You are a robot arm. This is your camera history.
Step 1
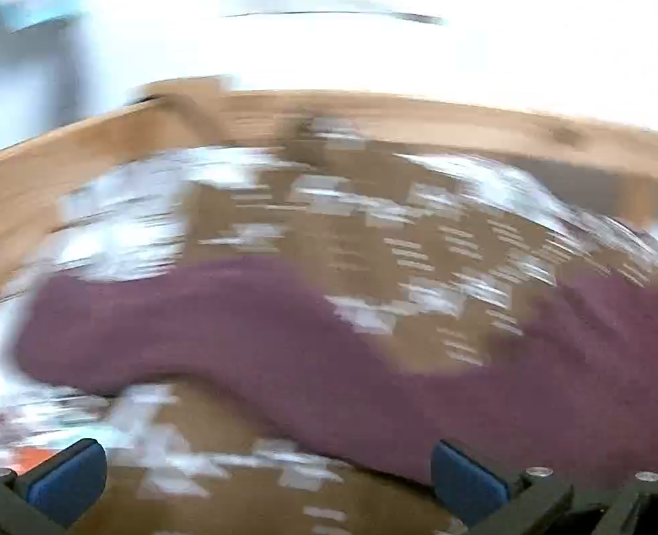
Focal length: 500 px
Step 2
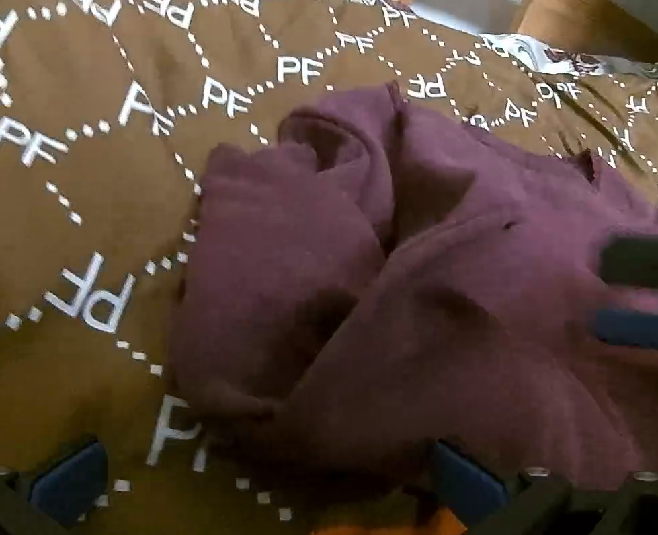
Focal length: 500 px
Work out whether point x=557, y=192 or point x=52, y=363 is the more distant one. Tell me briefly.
Of point x=557, y=192 and point x=52, y=363, the more distant from the viewpoint is point x=557, y=192.
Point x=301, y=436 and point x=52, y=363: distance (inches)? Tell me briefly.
The real-world distance between point x=301, y=436 and point x=52, y=363 is approximately 3.3 inches.
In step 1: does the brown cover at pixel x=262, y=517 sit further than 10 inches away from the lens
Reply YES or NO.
NO
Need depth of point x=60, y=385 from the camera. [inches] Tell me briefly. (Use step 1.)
Looking through the camera, point x=60, y=385 is about 8.6 inches away.
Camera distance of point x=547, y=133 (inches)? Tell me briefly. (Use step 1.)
Point x=547, y=133 is at a depth of 19.8 inches.
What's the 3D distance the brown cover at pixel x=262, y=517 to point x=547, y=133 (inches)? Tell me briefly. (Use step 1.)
A string stretched from the brown cover at pixel x=262, y=517 to point x=547, y=133 would measure 19.1 inches.
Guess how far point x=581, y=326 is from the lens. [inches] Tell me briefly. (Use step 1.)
Point x=581, y=326 lies at roughly 14.3 inches from the camera.
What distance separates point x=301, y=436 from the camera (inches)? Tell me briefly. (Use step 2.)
Measured from the camera, point x=301, y=436 is 5.8 inches away.
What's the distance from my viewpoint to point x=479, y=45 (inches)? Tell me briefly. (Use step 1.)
The distance between the lens and point x=479, y=45 is 21.2 inches.
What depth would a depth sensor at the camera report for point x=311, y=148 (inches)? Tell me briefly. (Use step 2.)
Measured from the camera, point x=311, y=148 is 10.4 inches away.
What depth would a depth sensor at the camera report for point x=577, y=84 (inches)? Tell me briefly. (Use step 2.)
In camera coordinates, point x=577, y=84 has a depth of 17.8 inches.
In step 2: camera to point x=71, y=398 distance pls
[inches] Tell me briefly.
Along the camera's viewing axis, point x=71, y=398 is 5.5 inches out.
